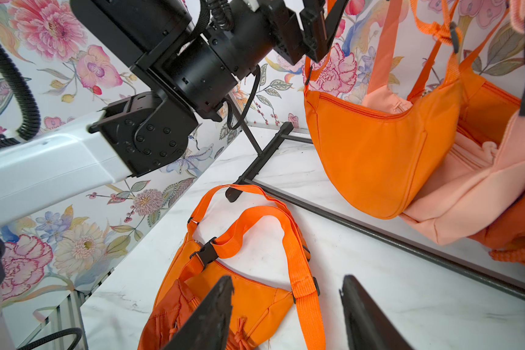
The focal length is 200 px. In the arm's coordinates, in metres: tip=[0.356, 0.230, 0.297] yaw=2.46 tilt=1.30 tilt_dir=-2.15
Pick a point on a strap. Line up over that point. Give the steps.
Strap: at (226, 244)
Going straight down, the gripper lands: below the image
Offset right in the image ≈ -0.225 m
Offset up in the image ≈ 0.185 m
Image right, in the arm's axes = (cos(yaw), sin(yaw)) = (cos(2.46), sin(2.46)) = (-0.777, 0.630)
Image up, in the arm's axes = (-sin(yaw), cos(yaw)) = (-0.630, -0.777)
Move = offset right × image right + offset up × image up = -0.225 × (-0.777, 0.630) + 0.185 × (-0.630, -0.777) = (0.058, -0.285) m
Target = tip + move = (0.356, 0.230) + (0.058, -0.285) = (0.414, -0.055) m
Length of the move = √(0.058² + (-0.285)²) = 0.291 m
Lined up before moving (within 0.02 m)? 0.291 ≥ 0.02, so no
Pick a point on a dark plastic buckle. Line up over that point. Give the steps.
Dark plastic buckle: at (206, 253)
Going straight down, the gripper lands: below the image
Offset right in the image ≈ -0.277 m
Offset up in the image ≈ 0.177 m
Image right, in the arm's axes = (cos(yaw), sin(yaw)) = (cos(2.46), sin(2.46)) = (-0.777, 0.630)
Image up, in the arm's axes = (-sin(yaw), cos(yaw)) = (-0.630, -0.777)
Move = offset right × image right + offset up × image up = -0.277 × (-0.777, 0.630) + 0.177 × (-0.630, -0.777) = (0.104, -0.312) m
Target = tip + move = (0.356, 0.230) + (0.104, -0.312) = (0.460, -0.082) m
Length of the move = √(0.104² + (-0.312)²) = 0.329 m
Lined up before moving (within 0.02 m)? 0.329 ≥ 0.02, so no
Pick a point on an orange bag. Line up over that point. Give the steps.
Orange bag: at (379, 169)
Going straight down, the gripper lands: below the image
Offset right in the image ≈ 0.094 m
Offset up in the image ≈ 0.197 m
Image right, in the arm's axes = (cos(yaw), sin(yaw)) = (cos(2.46), sin(2.46)) = (-0.777, 0.630)
Image up, in the arm's axes = (-sin(yaw), cos(yaw)) = (-0.630, -0.777)
Move = offset right × image right + offset up × image up = 0.094 × (-0.777, 0.630) + 0.197 × (-0.630, -0.777) = (-0.197, -0.094) m
Target = tip + move = (0.356, 0.230) + (-0.197, -0.094) = (0.159, 0.136) m
Length of the move = √((-0.197)² + (-0.094)²) = 0.218 m
Lined up before moving (within 0.02 m)? 0.218 ≥ 0.02, so no
